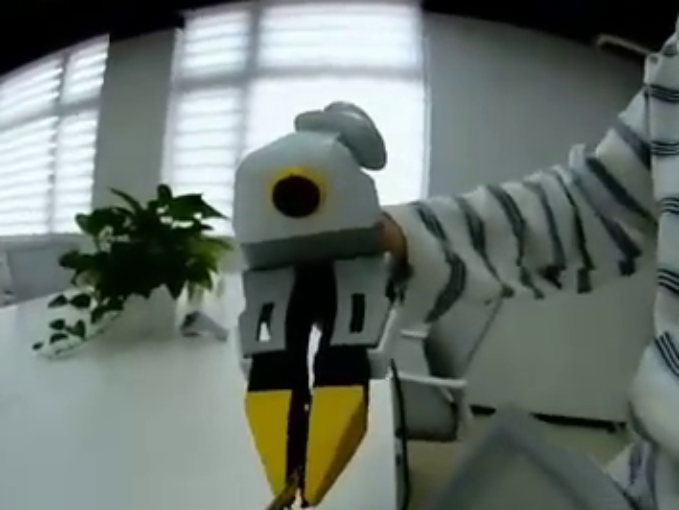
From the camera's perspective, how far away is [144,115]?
2636 mm

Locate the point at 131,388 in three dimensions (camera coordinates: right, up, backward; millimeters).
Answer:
(-333, -208, -567)

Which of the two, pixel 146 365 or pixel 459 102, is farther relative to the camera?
pixel 459 102

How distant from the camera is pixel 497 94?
2.457 meters

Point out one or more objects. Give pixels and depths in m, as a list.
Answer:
- potted plant [140, 252]: 0.836 m

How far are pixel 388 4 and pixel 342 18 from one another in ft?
1.147

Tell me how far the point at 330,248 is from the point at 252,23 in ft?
9.902

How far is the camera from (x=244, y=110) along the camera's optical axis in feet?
8.608

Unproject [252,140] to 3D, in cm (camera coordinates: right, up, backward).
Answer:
(-55.0, 77.9, -262.3)

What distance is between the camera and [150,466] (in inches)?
14.57

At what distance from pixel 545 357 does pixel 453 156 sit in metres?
1.426

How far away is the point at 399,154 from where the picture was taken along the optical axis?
8.358ft

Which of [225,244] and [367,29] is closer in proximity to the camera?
[225,244]

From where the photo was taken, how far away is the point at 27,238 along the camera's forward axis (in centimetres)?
290.4

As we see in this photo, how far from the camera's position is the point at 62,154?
284.7cm

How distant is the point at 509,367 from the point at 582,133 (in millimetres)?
1689

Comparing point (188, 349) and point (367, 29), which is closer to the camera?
point (188, 349)

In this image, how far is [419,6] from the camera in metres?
2.501
